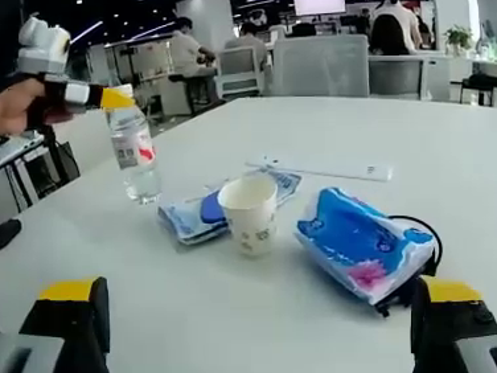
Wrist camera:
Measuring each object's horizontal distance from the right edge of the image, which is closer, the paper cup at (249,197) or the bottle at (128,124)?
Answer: The paper cup.
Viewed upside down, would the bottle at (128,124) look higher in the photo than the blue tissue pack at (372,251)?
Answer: No.
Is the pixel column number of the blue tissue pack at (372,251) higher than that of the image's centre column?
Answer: Yes.
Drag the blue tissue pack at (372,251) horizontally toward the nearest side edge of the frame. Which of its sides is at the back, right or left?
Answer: Left.
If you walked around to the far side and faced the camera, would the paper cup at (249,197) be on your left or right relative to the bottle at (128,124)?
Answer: Left.
